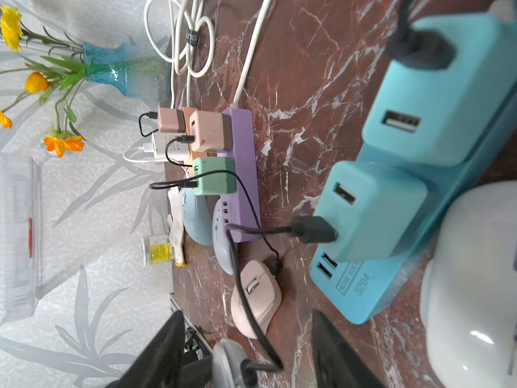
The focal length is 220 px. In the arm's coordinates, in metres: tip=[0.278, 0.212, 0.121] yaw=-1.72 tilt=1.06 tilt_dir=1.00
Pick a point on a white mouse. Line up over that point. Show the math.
White mouse: at (491, 309)
Where the gripper would land: (360, 274)
Gap right in the image ≈ 0.056 m
Gap up in the image ≈ 0.009 m (as if seen from straight overhead; perspective puts the point's pixel below the landing spot)
Image right, in the arm's axes = (cos(yaw), sin(yaw)) = (cos(-1.72), sin(-1.72)) = (-0.149, -0.989)
Image up, in the arm's axes = (-sin(yaw), cos(yaw)) = (0.989, -0.149)
Move = gap right × image right + gap up × image up = 0.056 × (-0.149, -0.989) + 0.009 × (0.989, -0.149) = (0.001, -0.057) m
Goal = tip + move = (0.278, 0.212) + (0.001, -0.057) = (0.279, 0.155) m
Length of the move = √(0.001² + (-0.057)²) = 0.057 m
Lined up to begin with (within 0.02 m)? 0.057 ≥ 0.02, so no
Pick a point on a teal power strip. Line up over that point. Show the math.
Teal power strip: at (362, 286)
Where the gripper would land: (360, 274)
Gap right in the image ≈ 0.002 m
Gap up in the image ≈ -0.007 m
Image right, in the arm's axes = (cos(yaw), sin(yaw)) = (cos(-1.72), sin(-1.72)) = (-0.149, -0.989)
Image up, in the arm's axes = (-sin(yaw), cos(yaw)) = (0.989, -0.149)
Move = gap right × image right + gap up × image up = 0.002 × (-0.149, -0.989) + (-0.007) × (0.989, -0.149) = (-0.007, -0.001) m
Goal = tip + move = (0.278, 0.212) + (-0.007, -0.001) = (0.271, 0.211) m
Length of the move = √((-0.007)² + (-0.001)²) = 0.007 m
Lined up to begin with (within 0.02 m)? 0.007 < 0.02, so yes
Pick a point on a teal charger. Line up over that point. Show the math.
Teal charger: at (370, 206)
Where the gripper would land: (360, 274)
Gap right in the image ≈ 0.026 m
Gap up in the image ≈ 0.047 m
Image right, in the arm's axes = (cos(yaw), sin(yaw)) = (cos(-1.72), sin(-1.72)) = (-0.149, -0.989)
Image up, in the arm's axes = (-sin(yaw), cos(yaw)) = (0.989, -0.149)
Move = gap right × image right + gap up × image up = 0.026 × (-0.149, -0.989) + 0.047 × (0.989, -0.149) = (0.043, -0.033) m
Goal = tip + move = (0.278, 0.212) + (0.043, -0.033) = (0.321, 0.179) m
Length of the move = √(0.043² + (-0.033)²) = 0.054 m
Lined up to begin with (within 0.02 m)? 0.054 ≥ 0.02, so no
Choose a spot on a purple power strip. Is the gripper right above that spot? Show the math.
Purple power strip: at (239, 214)
Where the gripper would land: (360, 274)
Gap right in the image ≈ -0.152 m
Gap up in the image ≈ 0.013 m
Image right, in the arm's axes = (cos(yaw), sin(yaw)) = (cos(-1.72), sin(-1.72)) = (-0.149, -0.989)
Image up, in the arm's axes = (-sin(yaw), cos(yaw)) = (0.989, -0.149)
Move = gap right × image right + gap up × image up = -0.152 × (-0.149, -0.989) + 0.013 × (0.989, -0.149) = (0.036, 0.148) m
Goal = tip + move = (0.278, 0.212) + (0.036, 0.148) = (0.314, 0.360) m
Length of the move = √(0.036² + 0.148²) = 0.152 m
Lined up (within 0.02 m)? 0.152 ≥ 0.02, so no
